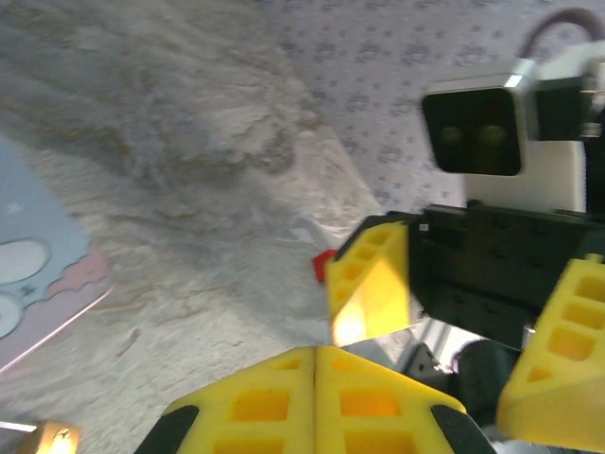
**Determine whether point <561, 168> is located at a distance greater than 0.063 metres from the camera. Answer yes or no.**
yes

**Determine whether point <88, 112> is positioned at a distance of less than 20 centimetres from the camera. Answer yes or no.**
no

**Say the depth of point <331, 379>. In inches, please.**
2.8 inches

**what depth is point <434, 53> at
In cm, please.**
61.2 centimetres

